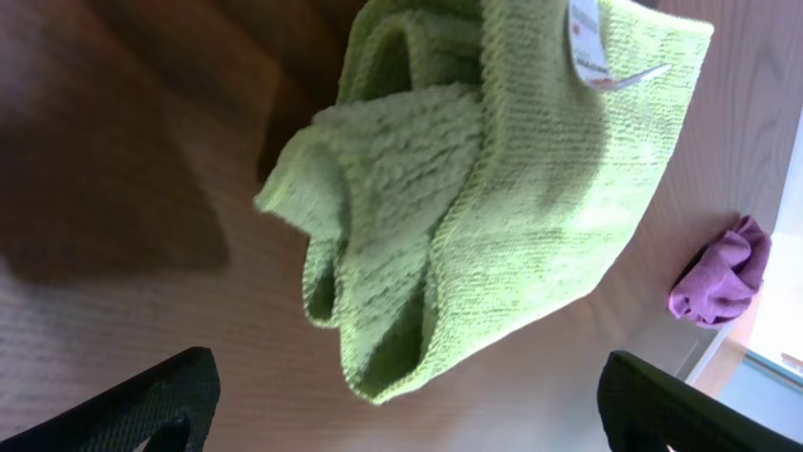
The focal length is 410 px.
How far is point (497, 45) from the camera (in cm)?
8.3
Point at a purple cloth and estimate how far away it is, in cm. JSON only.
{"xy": [712, 294], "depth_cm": 47.5}
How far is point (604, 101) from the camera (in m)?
0.12
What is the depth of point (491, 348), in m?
0.24
